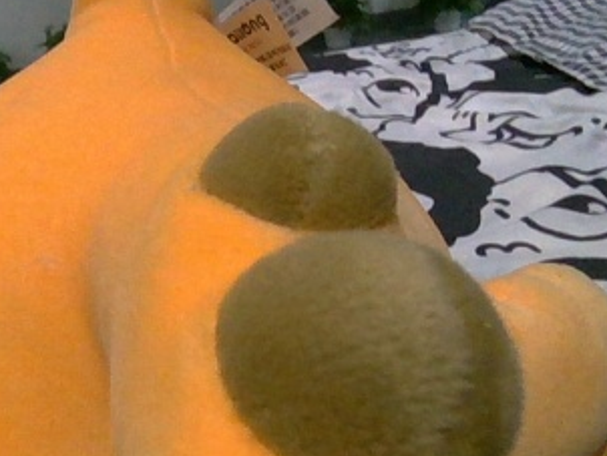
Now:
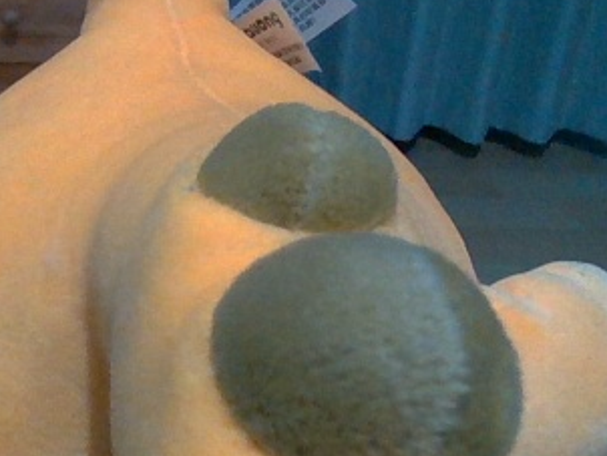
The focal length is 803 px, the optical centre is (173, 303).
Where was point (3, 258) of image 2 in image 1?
moved
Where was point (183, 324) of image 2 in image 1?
moved
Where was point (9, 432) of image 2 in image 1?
moved
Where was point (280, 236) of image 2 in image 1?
moved
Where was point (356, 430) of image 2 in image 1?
on the gripper
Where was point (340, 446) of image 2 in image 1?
on the gripper
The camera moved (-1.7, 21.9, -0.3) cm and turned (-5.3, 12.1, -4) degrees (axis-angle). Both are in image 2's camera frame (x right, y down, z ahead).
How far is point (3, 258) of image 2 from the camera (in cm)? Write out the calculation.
Match in image 1: it moved, so can't triangulate
Estimated depth: about 12.3 cm
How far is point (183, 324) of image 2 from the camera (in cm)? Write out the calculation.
Match in image 1: it moved, so can't triangulate
Estimated depth: about 7.0 cm
